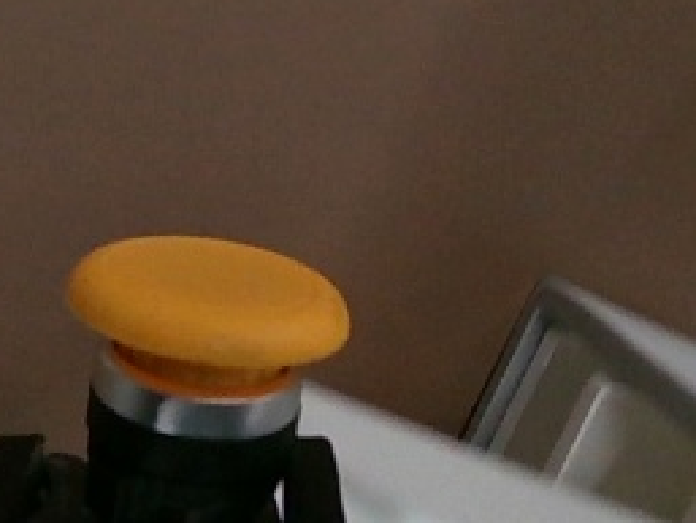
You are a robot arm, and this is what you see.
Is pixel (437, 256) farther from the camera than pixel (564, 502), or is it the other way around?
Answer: Pixel (437, 256).
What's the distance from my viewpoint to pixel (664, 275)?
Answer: 46.7 cm.
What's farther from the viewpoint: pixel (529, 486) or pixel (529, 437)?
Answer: Pixel (529, 437).
